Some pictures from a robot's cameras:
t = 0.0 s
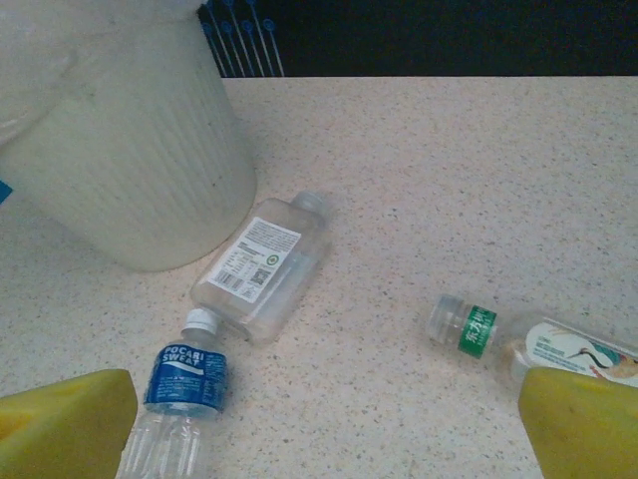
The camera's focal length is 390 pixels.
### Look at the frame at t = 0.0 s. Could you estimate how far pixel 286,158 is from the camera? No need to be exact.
53 cm

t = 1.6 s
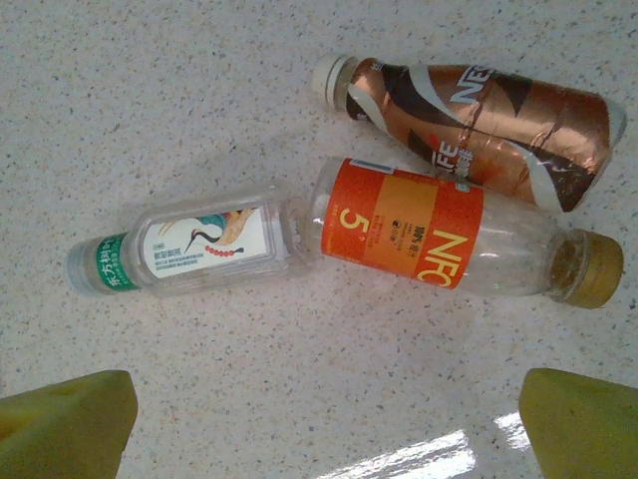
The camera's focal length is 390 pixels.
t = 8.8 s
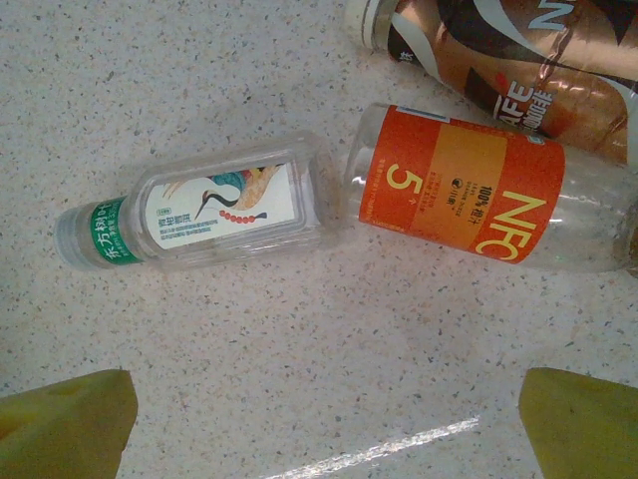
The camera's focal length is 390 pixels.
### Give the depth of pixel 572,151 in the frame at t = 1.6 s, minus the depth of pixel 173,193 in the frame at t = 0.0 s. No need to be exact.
-20 cm

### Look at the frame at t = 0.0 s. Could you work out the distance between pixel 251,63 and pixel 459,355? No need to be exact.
55 cm

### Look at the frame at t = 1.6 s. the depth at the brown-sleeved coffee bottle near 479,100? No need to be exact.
19 cm

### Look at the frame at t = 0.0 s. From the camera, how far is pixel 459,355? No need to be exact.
34 cm

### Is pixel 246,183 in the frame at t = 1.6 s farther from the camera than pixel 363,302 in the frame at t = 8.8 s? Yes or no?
Yes

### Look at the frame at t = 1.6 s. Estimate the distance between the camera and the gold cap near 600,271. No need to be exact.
19 cm

